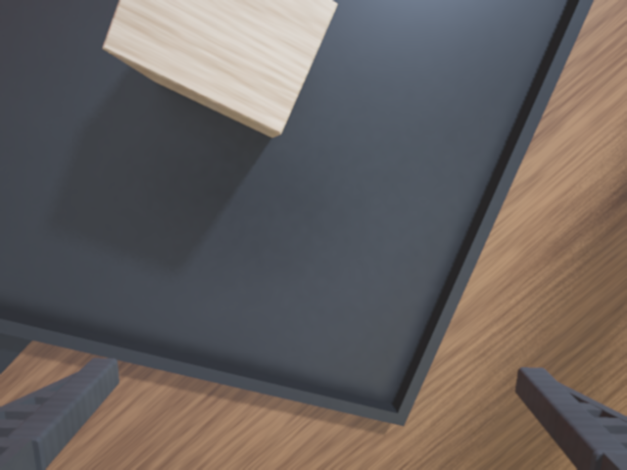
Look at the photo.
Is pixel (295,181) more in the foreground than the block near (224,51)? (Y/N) N
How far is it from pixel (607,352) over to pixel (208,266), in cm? 23.4cm
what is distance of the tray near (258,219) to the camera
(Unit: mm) 182mm
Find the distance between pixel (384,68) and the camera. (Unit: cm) 17.5cm
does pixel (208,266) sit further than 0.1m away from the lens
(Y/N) Y
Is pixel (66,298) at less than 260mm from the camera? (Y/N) Y
